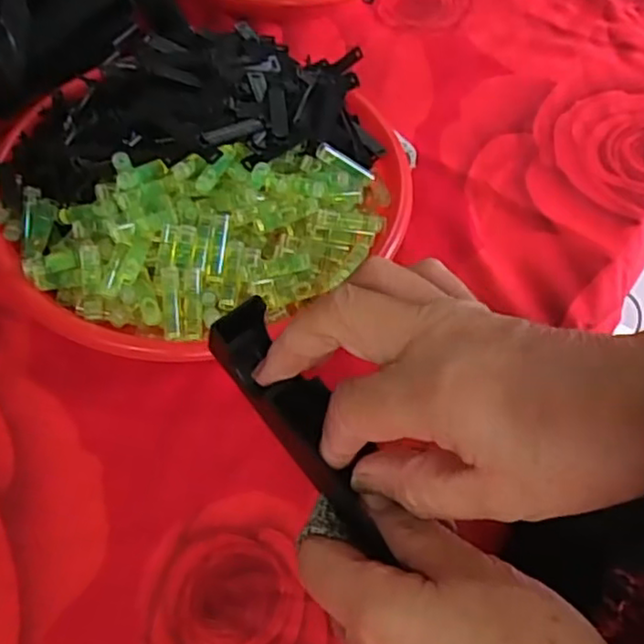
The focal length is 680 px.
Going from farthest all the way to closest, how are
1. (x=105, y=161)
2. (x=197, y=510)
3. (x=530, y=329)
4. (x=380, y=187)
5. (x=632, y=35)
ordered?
(x=632, y=35) > (x=380, y=187) > (x=105, y=161) > (x=197, y=510) > (x=530, y=329)

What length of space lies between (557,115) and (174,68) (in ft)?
0.933

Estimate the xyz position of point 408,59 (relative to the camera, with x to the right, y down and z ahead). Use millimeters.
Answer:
(69, -209, 541)

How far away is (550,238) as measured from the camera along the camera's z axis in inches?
16.99

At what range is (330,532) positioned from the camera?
26.3 centimetres

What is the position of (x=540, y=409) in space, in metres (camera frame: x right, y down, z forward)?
(0.070, 0.028, 0.217)

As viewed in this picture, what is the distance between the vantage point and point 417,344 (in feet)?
0.772

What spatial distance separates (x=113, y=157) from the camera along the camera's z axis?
37.9 centimetres

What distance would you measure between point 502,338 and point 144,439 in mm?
206

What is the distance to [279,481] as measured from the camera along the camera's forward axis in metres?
0.342

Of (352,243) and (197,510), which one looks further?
(352,243)

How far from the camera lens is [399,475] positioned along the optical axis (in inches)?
9.76

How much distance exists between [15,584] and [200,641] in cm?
9.2

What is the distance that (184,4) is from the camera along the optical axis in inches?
21.64

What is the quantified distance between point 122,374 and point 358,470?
16.9 cm

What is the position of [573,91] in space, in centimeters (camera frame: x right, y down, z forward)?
(19.3, -17.7, 52.0)

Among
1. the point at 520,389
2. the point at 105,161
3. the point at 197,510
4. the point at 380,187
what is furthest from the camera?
the point at 380,187

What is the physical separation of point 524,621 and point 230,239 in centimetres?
25.8

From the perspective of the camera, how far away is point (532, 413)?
0.217 metres

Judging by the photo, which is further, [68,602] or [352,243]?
[352,243]

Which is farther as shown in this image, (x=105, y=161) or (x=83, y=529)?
(x=105, y=161)

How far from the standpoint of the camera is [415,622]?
21.6cm

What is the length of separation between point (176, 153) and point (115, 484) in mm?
188
